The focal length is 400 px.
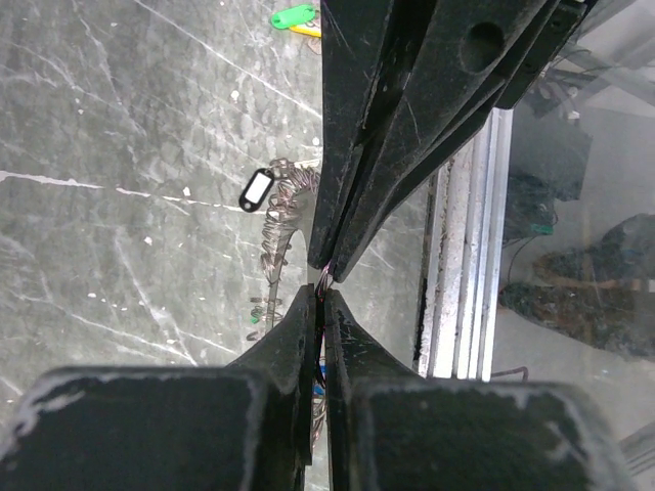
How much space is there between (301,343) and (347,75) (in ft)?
0.225

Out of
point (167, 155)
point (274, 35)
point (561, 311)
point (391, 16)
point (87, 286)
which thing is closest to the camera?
point (391, 16)

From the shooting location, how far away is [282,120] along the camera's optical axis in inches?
16.48

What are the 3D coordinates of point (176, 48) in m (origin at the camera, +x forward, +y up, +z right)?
(0.399, 0.201, -0.151)

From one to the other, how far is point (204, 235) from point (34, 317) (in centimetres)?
16.5

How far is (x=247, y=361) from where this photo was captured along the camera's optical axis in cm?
9.2

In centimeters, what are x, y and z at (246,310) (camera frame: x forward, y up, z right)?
(39.7, -6.2, -8.0)

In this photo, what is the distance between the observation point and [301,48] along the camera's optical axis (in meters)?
0.429

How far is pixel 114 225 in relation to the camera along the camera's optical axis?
0.375m

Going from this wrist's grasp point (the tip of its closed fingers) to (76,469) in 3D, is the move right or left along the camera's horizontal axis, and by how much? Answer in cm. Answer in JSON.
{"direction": "left", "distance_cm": 2.0}

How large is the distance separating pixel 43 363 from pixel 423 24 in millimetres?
411

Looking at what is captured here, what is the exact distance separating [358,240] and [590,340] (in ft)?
1.645

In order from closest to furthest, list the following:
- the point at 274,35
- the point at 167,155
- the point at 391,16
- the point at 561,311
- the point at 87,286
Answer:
the point at 391,16
the point at 87,286
the point at 167,155
the point at 274,35
the point at 561,311

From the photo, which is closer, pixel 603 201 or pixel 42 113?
pixel 42 113

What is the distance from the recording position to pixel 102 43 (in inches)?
15.12

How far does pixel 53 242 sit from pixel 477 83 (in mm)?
396

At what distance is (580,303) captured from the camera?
49.2 centimetres

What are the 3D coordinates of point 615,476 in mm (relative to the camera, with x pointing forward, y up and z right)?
(30, -17, 22)

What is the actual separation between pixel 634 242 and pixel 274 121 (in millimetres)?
477

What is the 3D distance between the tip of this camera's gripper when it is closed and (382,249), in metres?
0.291

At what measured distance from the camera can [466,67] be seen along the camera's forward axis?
84 mm

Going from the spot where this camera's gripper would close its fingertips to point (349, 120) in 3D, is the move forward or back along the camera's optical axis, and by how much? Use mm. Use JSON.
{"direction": "back", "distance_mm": 48}

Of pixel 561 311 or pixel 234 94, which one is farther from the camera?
pixel 561 311

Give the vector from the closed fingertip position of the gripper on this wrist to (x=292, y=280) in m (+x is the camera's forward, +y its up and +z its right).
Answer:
(0.260, -0.014, -0.036)

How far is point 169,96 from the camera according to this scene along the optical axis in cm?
39.4

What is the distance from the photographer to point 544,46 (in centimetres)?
10.9

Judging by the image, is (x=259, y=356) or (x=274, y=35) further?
(x=274, y=35)
